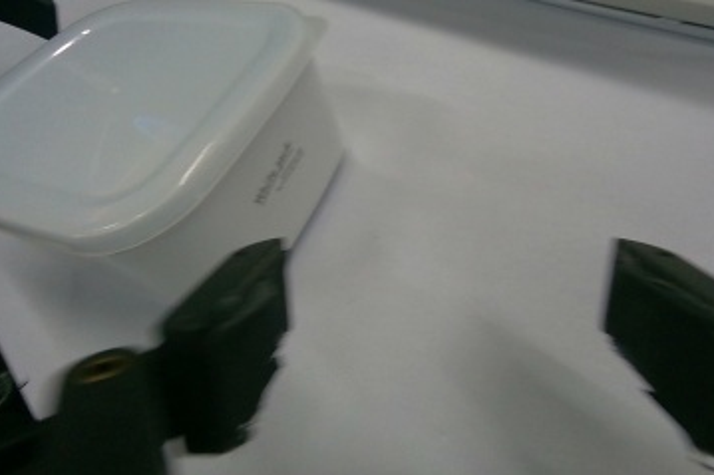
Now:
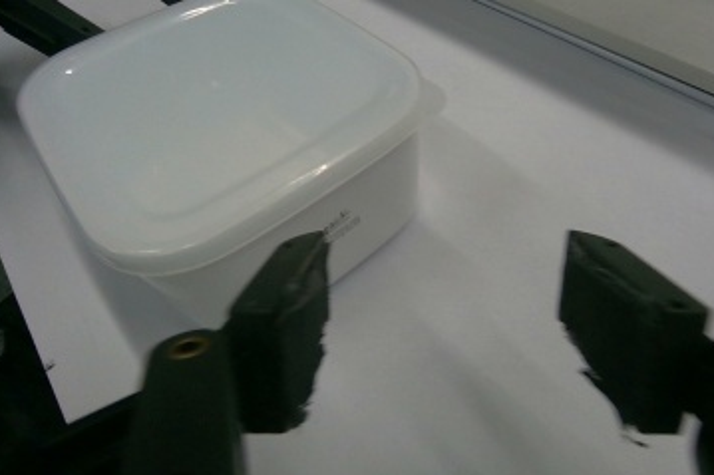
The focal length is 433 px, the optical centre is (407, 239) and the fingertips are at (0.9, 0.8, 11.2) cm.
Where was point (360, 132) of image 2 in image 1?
[261, 82]
